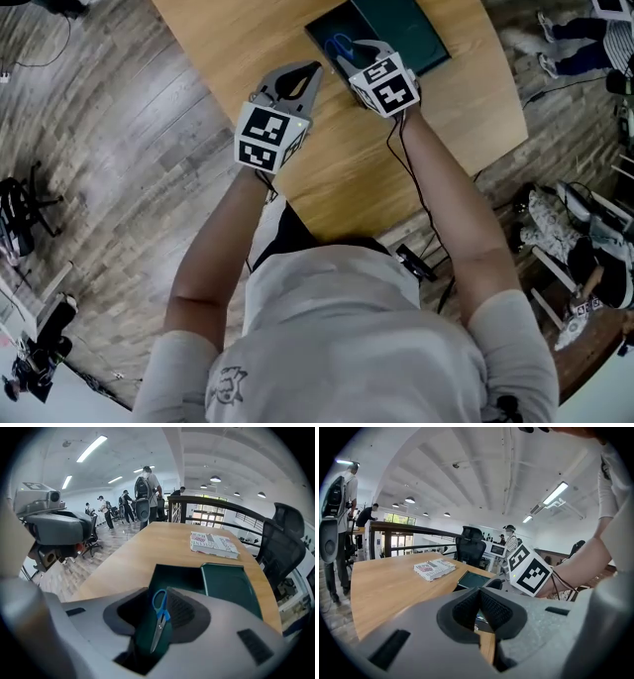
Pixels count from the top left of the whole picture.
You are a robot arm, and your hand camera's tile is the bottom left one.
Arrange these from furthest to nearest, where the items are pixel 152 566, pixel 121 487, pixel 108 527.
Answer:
1. pixel 121 487
2. pixel 108 527
3. pixel 152 566

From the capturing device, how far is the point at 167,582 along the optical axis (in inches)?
8.23

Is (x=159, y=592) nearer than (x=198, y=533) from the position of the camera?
Yes

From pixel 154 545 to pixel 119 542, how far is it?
6.787 feet

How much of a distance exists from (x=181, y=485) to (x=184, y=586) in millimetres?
5661

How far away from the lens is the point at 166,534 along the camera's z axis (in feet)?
1.617

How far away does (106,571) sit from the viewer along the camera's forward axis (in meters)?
0.261

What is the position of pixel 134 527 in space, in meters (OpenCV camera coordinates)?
(-1.011, -1.052, 3.099)

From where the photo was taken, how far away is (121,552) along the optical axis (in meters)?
0.361

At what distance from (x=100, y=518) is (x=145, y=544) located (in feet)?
20.355

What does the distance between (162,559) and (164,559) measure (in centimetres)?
1.0

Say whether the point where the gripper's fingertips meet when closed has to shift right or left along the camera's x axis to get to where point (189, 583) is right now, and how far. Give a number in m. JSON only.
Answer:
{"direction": "right", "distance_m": 0.102}

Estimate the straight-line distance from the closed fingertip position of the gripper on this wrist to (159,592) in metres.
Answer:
0.098

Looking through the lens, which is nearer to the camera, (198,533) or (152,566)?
(152,566)

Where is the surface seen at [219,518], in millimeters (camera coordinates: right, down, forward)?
(6379, -3395, 5858)

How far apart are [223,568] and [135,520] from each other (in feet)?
14.864

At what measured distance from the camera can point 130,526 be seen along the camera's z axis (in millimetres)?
3256

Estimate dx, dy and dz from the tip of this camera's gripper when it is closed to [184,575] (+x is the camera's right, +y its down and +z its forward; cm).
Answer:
(8.2, 1.6, 9.1)

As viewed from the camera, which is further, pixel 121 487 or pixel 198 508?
pixel 198 508

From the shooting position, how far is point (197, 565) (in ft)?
0.855

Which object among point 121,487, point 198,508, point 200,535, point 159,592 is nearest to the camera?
point 159,592

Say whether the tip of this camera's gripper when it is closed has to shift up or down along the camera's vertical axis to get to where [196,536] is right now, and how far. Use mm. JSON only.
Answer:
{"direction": "up", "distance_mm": 140}

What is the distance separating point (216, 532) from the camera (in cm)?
48.8

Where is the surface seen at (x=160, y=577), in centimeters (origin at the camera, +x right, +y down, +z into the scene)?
(1.1, 7.8, 21.3)

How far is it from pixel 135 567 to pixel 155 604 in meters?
0.156

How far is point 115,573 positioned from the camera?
0.836 feet

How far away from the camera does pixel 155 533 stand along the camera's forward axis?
1.665 ft
